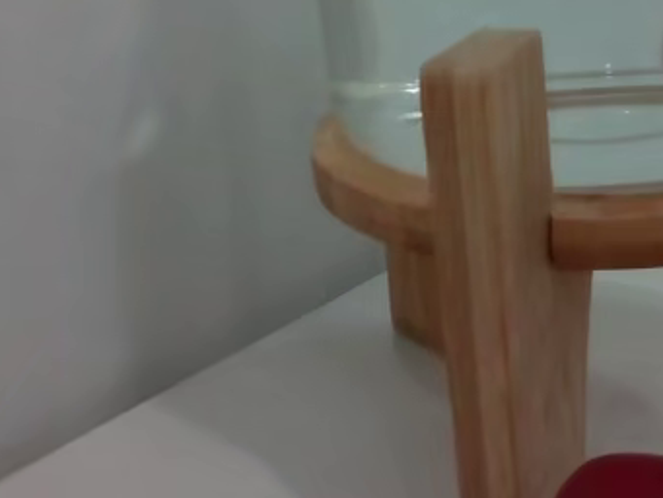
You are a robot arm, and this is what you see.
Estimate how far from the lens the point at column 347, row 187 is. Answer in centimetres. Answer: 28.2 cm
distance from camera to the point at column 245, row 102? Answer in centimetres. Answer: 41.6 cm
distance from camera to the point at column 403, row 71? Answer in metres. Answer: 0.266 m
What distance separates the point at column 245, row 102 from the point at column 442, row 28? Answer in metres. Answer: 0.168 m
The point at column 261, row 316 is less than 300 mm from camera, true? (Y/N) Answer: N
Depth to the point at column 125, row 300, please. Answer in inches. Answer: 15.7 in
